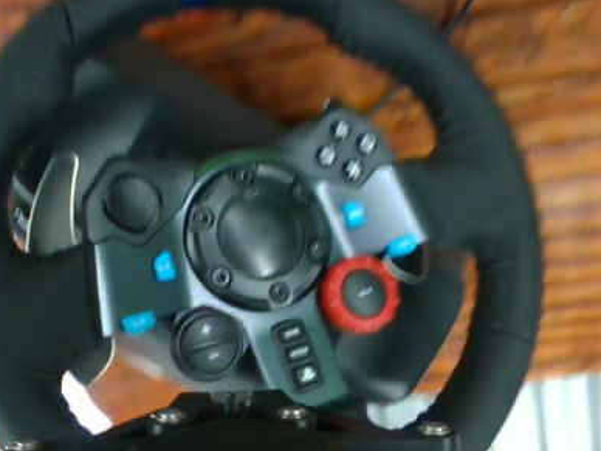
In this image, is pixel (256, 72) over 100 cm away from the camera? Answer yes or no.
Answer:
No.
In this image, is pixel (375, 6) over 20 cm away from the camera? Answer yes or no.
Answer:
Yes.
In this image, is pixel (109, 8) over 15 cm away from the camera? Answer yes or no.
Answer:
Yes.
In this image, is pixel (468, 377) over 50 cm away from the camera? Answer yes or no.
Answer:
No.
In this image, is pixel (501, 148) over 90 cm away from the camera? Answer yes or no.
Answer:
No.
